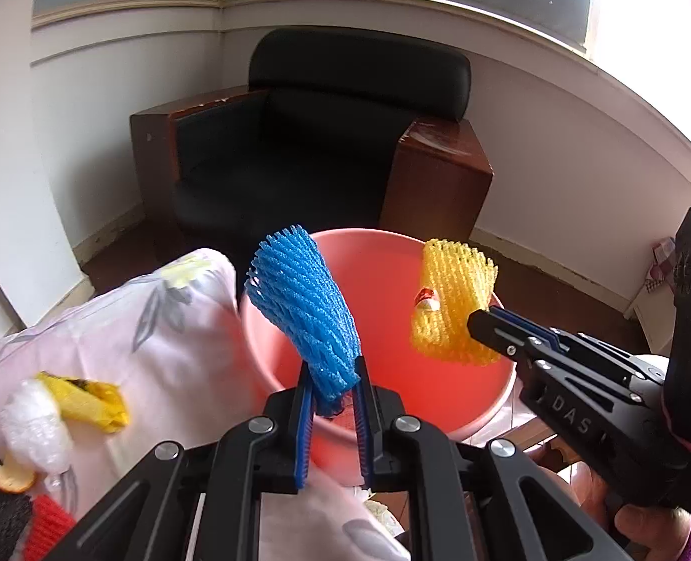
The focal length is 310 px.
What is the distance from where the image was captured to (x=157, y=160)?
26.29 inches

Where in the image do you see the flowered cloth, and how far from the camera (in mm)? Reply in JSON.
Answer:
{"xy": [146, 350], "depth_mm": 207}

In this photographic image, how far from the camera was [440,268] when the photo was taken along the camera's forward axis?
0.637 feet

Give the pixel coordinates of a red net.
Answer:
(46, 530)

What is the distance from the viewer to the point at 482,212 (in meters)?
1.247

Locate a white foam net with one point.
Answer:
[34, 425]

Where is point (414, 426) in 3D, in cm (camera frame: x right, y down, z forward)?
(1.9, 3.9, 7.5)

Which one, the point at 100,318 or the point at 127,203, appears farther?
the point at 127,203

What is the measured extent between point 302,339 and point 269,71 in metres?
1.171

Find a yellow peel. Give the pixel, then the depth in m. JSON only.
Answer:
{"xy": [86, 400], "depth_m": 0.144}

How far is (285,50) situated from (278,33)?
0.375 feet

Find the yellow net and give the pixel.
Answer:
[452, 315]

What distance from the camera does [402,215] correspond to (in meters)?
0.573

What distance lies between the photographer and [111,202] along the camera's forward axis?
0.965m

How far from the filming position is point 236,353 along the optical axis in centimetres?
21.6

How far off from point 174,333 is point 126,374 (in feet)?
0.177

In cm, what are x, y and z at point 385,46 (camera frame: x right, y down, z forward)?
(14.4, -80.2, 82.6)

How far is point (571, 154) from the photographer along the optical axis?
2.992ft

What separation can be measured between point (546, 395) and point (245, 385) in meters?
0.181

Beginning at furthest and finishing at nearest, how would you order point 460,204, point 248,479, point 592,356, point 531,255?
point 531,255 → point 460,204 → point 592,356 → point 248,479

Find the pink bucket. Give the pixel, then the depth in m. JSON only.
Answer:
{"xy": [387, 260], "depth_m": 0.325}

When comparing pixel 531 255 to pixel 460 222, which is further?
pixel 531 255

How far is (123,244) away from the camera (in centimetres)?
100.0
